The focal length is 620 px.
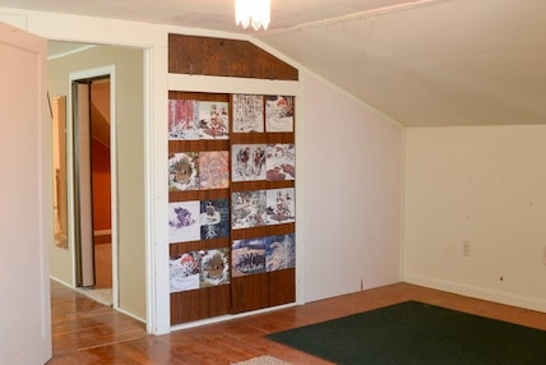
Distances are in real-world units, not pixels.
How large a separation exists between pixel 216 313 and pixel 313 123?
1651mm

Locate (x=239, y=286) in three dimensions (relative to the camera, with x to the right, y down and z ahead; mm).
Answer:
(-251, 769, 4685)

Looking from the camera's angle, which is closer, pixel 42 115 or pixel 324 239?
pixel 42 115

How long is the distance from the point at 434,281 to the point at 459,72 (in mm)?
2112

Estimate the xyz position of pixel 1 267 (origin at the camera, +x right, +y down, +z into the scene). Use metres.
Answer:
(-1.39, 0.43, 3.23)

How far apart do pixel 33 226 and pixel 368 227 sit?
9.36 feet

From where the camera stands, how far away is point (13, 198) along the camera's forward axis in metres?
3.35

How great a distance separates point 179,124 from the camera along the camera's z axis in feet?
14.2

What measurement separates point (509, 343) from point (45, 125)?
318cm

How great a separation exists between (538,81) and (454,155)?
1.40 metres

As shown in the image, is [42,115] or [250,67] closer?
[42,115]

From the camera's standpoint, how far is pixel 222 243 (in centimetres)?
460

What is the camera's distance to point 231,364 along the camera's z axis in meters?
3.71

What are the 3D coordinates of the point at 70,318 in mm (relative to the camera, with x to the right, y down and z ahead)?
(-1510, 1011, 4731)

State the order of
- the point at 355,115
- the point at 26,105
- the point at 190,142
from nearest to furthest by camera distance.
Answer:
1. the point at 26,105
2. the point at 190,142
3. the point at 355,115

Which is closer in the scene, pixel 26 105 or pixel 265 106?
pixel 26 105

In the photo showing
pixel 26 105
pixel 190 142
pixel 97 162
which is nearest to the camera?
pixel 26 105

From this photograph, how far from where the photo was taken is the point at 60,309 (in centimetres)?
499

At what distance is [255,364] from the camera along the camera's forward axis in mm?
3691

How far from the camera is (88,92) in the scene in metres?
5.54

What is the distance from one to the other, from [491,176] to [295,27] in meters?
2.03

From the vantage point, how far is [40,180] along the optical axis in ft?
12.1

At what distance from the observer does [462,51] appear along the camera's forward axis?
383 cm
